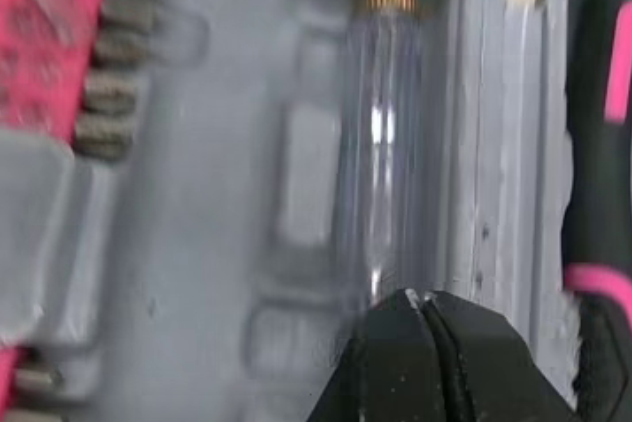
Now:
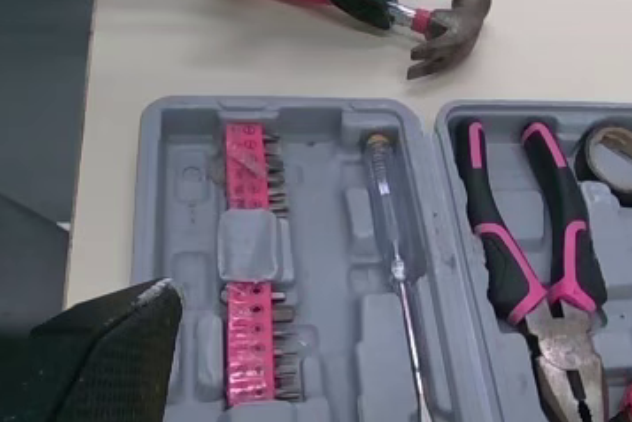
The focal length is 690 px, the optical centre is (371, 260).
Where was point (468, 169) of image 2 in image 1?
[592, 119]
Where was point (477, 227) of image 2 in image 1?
[575, 274]
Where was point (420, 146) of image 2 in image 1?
[493, 38]
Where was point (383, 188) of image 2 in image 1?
[381, 124]
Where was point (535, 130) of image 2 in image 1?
out of view
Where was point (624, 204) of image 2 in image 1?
out of view
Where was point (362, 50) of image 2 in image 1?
out of view
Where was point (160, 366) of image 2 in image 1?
on the gripper
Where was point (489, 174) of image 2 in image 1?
out of view
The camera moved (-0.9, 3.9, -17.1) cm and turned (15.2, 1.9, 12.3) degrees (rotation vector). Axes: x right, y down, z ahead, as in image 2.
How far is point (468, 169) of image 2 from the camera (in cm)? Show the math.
In image 1: (592, 119)
Lens distortion: small
Corrected for the turn = (592, 119) rotated by (-15.2, -1.9, -12.3) degrees = (547, 263)
Disparity in y = 263 - 169 = 94 px
Pixels from centre = 263 - 260 = 3 px
Depth = (focal length * move down - pixels from centre * move ahead) / disparity = (690 * 3.9 - 3 * (-17.1)) / 94 = (2691 - (-51.3)) / 94 = 2742.3 / 94 = 29.2 cm
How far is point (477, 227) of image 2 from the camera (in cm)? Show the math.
In image 1: (575, 274)
Lens distortion: small
Corrected for the turn = (575, 274) rotated by (-15.2, -1.9, -12.3) degrees = (575, 417)
Disparity in y = 417 - 227 = 190 px
Pixels from centre = 417 - 260 = 157 px
Depth = (focal length * move down - pixels from centre * move ahead) / disparity = (690 * 3.9 - 157 * (-17.1)) / 190 = (2691 - (-2684.7)) / 190 = 5375.7 / 190 = 28.3 cm
